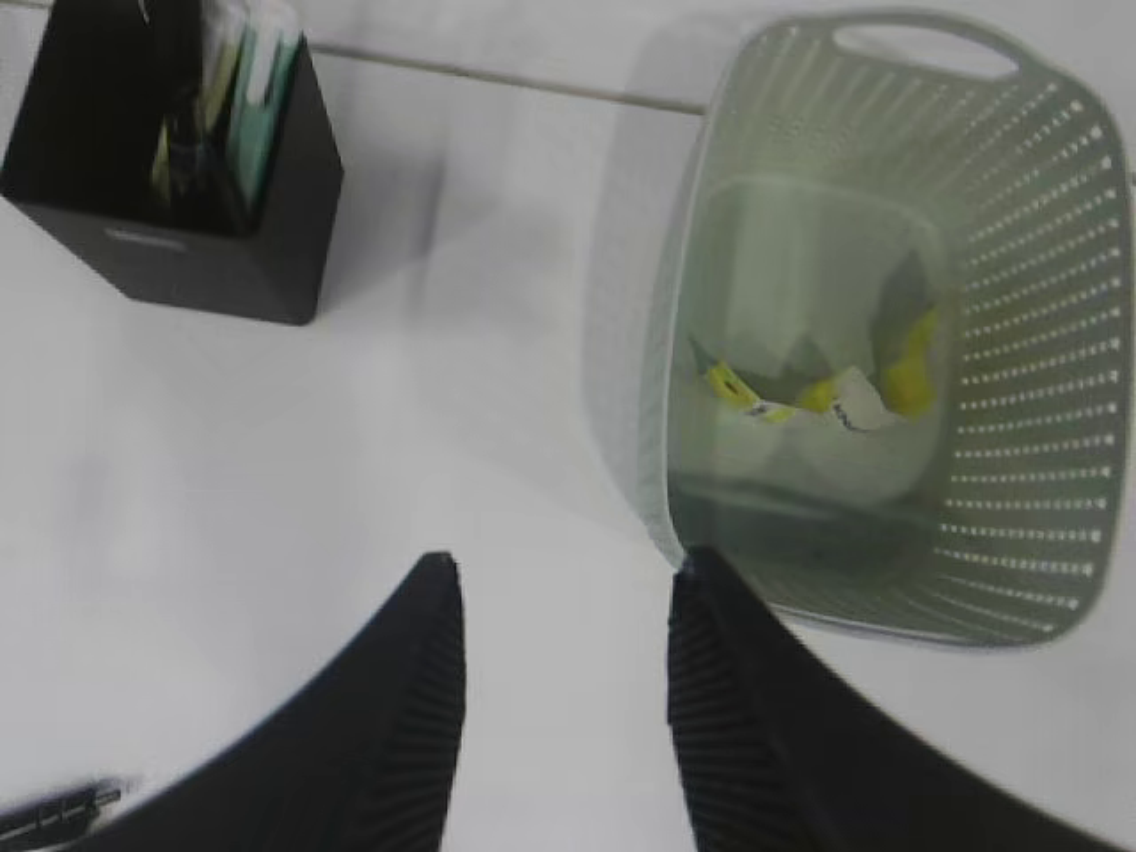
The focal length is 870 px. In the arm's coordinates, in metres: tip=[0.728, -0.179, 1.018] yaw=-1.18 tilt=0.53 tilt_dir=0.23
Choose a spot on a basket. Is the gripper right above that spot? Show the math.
Basket: pixel (1065, 265)
Spot straight below the gripper: (499, 511)
Gap right in the image ~ 0.207 m
Gap up in the image ~ 0.091 m
Image right, in the arm's axes = (cos(yaw), sin(yaw)) = (cos(-1.18), sin(-1.18)) = (0.381, -0.925)
Image up, in the arm's axes = (-sin(yaw), cos(yaw)) = (0.925, 0.381)
Move = gap right * image right + gap up * image up = 0.207 * (0.381, -0.925) + 0.091 * (0.925, 0.381) = (0.163, -0.157) m
New position = tip + move = (0.728, -0.179) + (0.163, -0.157) = (0.891, -0.336) m
Length of the move = sqrt(0.163**2 + (-0.157)**2) = 0.226 m
Lined up (within 0.02 m)? 0.226 >= 0.02, so no
